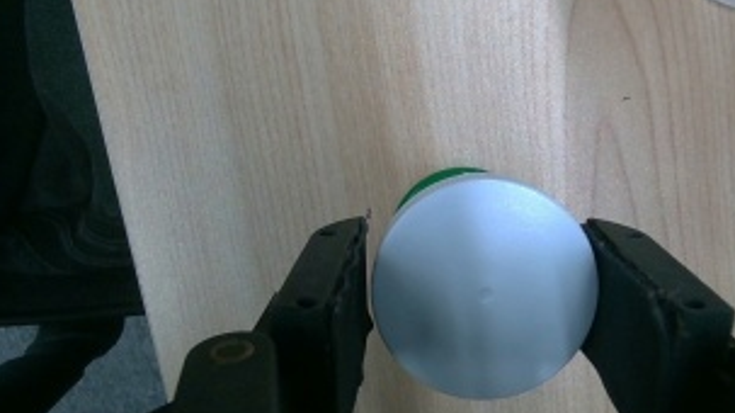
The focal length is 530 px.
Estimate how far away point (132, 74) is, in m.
0.137
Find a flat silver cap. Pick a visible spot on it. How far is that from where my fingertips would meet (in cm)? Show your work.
Where the fingertips would meet: pixel (469, 266), depth ≈ 11.2 cm
Flat silver cap: pixel (481, 304), depth ≈ 8.8 cm
Forward = object depth - fingertip depth = 8.8 - 11.2 = -2.4 cm
Right of the fingertips ≈ 0.0 cm
Down from the fingertips ≈ 0.5 cm
Distance = √(forward² + right² + down²) = √((-2.4)² + 0.0² + 0.5²) = 2.5 cm
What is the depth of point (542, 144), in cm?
14.1
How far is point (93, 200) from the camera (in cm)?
24.0
